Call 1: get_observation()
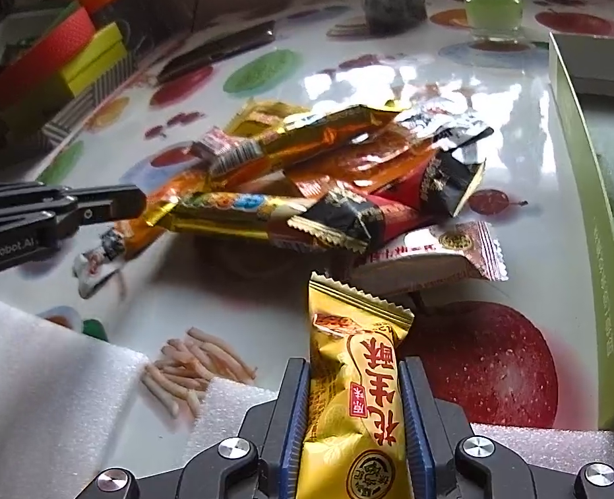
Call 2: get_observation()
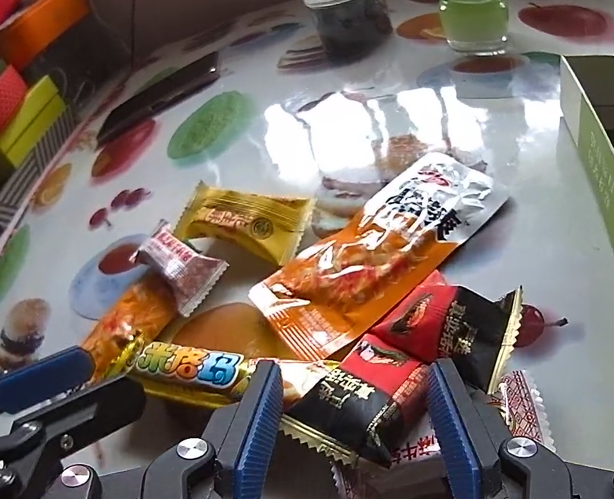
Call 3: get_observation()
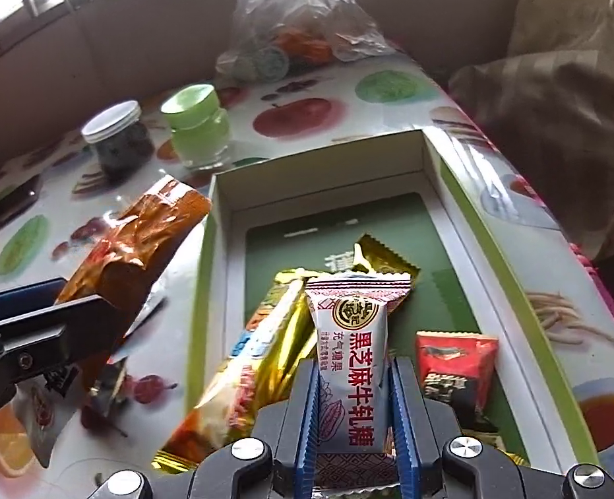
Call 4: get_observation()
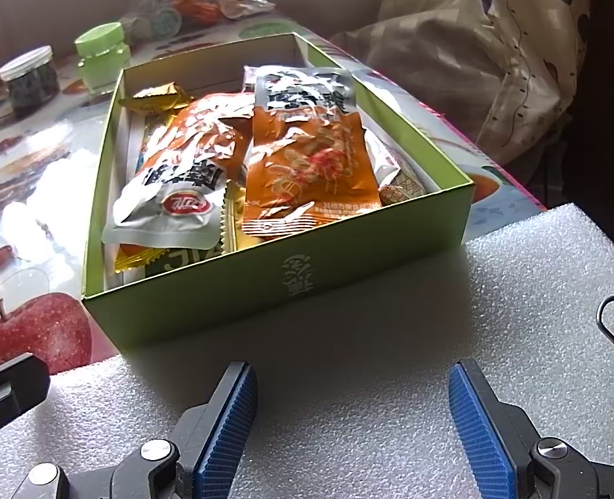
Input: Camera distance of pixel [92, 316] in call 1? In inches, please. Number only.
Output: 8.7
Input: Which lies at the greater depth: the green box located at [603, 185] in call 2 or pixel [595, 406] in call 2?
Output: green box located at [603, 185] in call 2
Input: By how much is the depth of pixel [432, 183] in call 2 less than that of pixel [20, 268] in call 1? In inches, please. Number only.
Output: 4.3
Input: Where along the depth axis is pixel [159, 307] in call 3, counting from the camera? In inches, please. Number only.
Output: 9.8
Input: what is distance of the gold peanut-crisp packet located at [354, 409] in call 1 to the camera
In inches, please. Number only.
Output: 3.7
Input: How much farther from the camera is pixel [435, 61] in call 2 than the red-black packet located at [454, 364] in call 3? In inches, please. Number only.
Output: 4.6
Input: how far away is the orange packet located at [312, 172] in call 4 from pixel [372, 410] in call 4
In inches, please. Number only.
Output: 3.7
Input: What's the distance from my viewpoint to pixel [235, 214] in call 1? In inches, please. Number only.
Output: 7.8
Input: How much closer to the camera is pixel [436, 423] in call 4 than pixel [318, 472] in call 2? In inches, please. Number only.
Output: 0.9
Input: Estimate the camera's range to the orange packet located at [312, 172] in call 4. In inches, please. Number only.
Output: 6.4
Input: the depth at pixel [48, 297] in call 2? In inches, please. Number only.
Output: 10.8
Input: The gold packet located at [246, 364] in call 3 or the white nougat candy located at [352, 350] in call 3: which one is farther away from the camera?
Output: gold packet
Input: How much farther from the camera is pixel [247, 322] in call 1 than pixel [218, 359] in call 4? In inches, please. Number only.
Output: 1.9
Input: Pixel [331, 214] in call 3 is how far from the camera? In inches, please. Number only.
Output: 10.4
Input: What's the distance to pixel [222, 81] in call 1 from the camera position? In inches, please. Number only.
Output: 15.5
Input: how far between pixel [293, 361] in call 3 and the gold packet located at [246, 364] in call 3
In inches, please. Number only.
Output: 0.7
